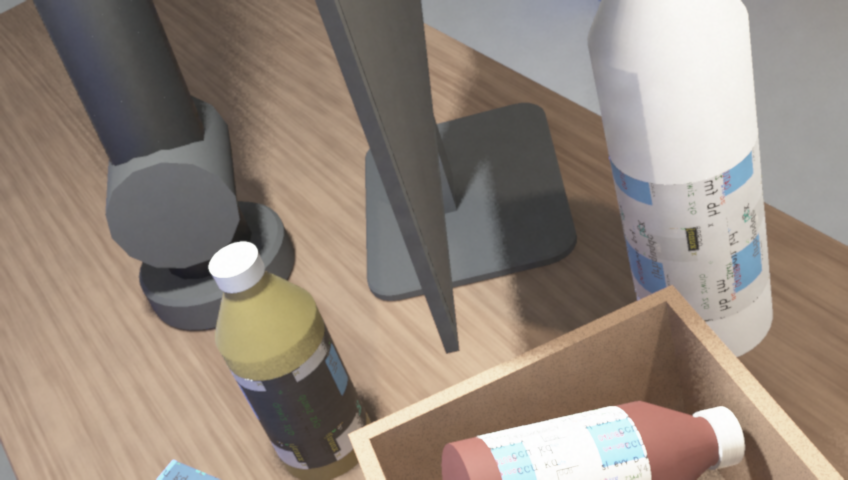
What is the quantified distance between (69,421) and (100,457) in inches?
2.23

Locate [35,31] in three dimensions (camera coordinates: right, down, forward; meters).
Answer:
(-0.523, -0.281, 1.435)

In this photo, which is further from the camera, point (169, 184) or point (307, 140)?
point (307, 140)

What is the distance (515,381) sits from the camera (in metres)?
0.591

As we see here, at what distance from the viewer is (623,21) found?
56.9 cm

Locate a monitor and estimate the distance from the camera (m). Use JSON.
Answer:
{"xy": [478, 171], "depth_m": 0.918}

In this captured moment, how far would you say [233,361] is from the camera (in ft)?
2.139

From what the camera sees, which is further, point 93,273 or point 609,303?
point 93,273

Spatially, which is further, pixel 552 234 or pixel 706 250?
pixel 552 234

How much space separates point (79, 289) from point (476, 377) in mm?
505

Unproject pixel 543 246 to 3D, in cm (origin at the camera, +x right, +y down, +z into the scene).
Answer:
(9.2, 0.5, 82.4)

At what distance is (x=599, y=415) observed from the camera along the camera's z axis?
527 mm

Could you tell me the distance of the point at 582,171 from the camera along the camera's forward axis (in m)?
0.897

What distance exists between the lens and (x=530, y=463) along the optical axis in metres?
0.499

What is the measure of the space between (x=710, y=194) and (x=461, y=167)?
1.121 ft

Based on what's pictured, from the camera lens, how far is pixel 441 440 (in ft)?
1.960

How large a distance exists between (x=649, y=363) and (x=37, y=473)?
46.9 cm

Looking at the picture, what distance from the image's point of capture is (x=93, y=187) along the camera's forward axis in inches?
42.89
